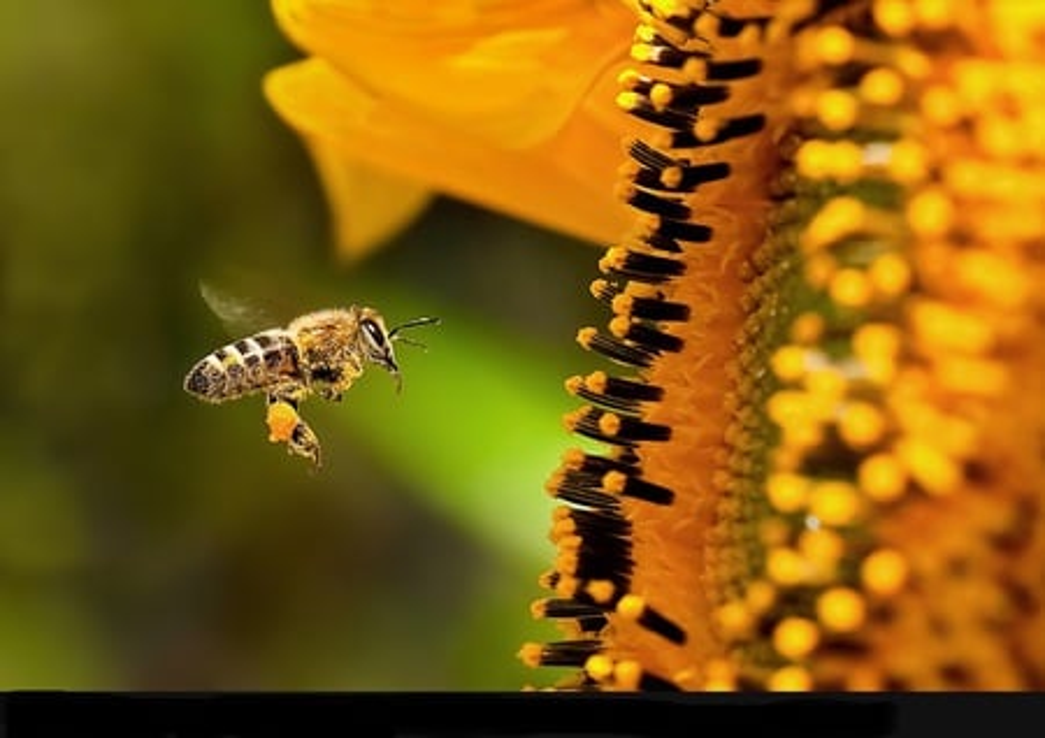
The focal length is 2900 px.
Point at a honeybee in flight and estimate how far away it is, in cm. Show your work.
Pixel: (300, 365)
Opposite edges: (189, 393), (437, 321)
Apparent size = √((437 - 189)² + (393 - 321)²) = 258 px
Actual size ≈ 1.6 cm
Depth = focal length · actual size / apparent size = 2900 · 1.6 / 258 = 18.0 cm
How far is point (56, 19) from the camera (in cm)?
18.6
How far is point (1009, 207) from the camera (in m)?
0.15
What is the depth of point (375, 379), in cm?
18.3
